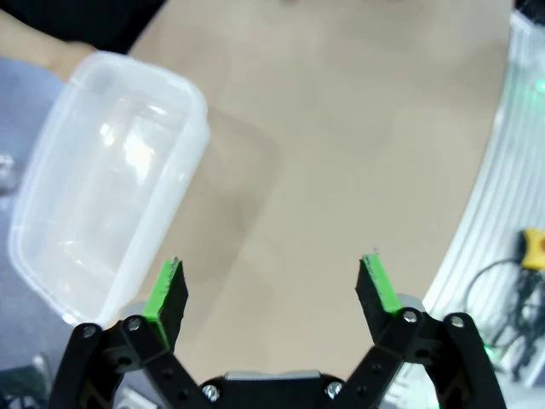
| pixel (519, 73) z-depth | 528 mm |
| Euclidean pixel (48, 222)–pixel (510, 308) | 897 mm |
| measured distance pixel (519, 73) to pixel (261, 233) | 734 mm |
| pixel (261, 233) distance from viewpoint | 415 mm |
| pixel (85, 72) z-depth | 338 mm |
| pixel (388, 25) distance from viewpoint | 414 mm |
